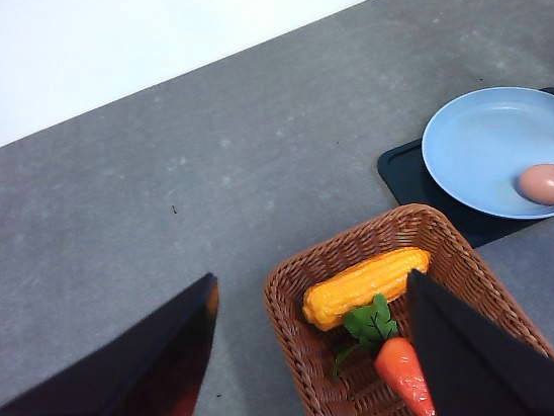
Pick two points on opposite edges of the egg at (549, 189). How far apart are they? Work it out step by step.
Actual size: about 4.7 cm
Opposite edges: (549, 164), (549, 204)
Size in the image = 204 - 164 = 40 px
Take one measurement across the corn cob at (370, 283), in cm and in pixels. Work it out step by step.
Actual size: about 13.9 cm
Opposite edges: (304, 314), (430, 256)
Size in the image = sqrt((430 - 304)^2 + (314 - 256)^2) = 139 px
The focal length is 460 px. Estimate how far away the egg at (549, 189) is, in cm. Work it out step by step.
Distance from the camera = focal length * actual size / size in the image = 460 * 4.7 / 40 = 54.0 cm
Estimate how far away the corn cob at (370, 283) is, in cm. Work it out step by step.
Distance from the camera = focal length * actual size / size in the image = 460 * 13.9 / 139 = 46.0 cm
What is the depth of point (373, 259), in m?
0.46
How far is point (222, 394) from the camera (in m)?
0.46
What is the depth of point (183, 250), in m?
0.57
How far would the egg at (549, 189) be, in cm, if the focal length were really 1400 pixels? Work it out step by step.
Distance from the camera = focal length * actual size / size in the image = 1400 * 4.7 / 40 = 164.5 cm
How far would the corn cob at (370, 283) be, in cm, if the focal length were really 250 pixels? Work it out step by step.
Distance from the camera = focal length * actual size / size in the image = 250 * 13.9 / 139 = 25.0 cm
